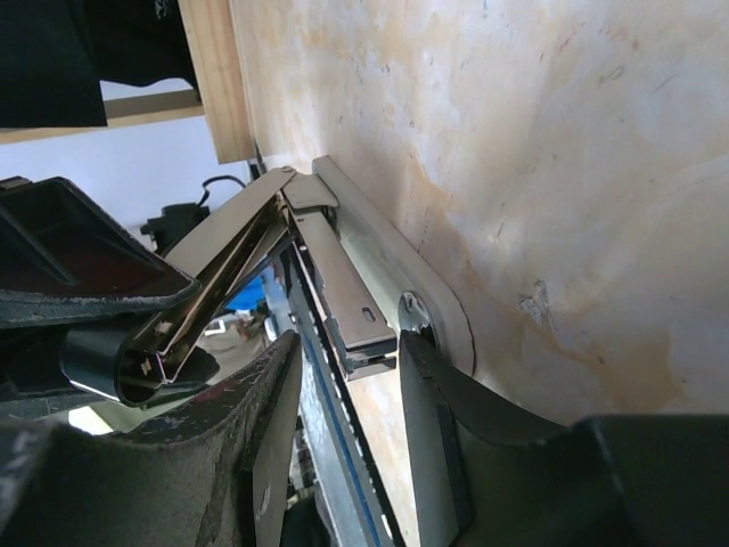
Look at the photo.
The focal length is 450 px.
The camera sees the spot at (x=283, y=108) at a depth of 33 cm.
Out of the spot at (x=531, y=417) and the spot at (x=445, y=181), closest to the camera is the spot at (x=531, y=417).
The spot at (x=586, y=348) is at a depth of 9 cm.
The camera's distance to the spot at (x=31, y=255) comes out to 14 cm.
Comparing how far the spot at (x=481, y=186) and the spot at (x=7, y=254) are from the camera, the nearer is the spot at (x=481, y=186).
